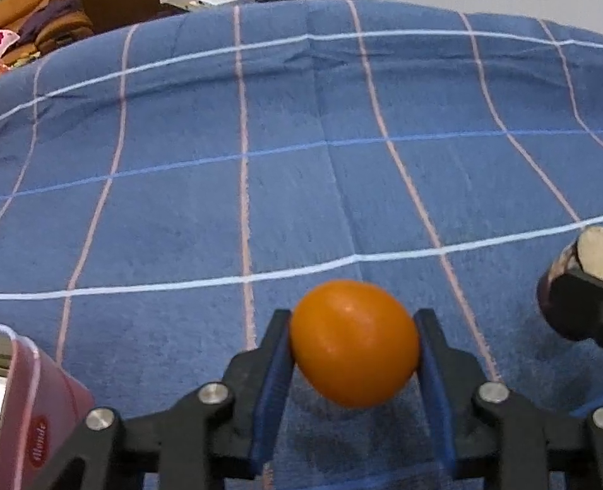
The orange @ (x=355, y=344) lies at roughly 9.7 cm from the camera.
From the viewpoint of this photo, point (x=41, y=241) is 19.2 cm away.
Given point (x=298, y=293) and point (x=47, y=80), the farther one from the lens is point (x=47, y=80).
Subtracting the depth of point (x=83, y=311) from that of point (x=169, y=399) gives -2.7 cm.
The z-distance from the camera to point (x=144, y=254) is 18.1 cm.
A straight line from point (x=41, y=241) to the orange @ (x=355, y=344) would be 19.5 cm long.
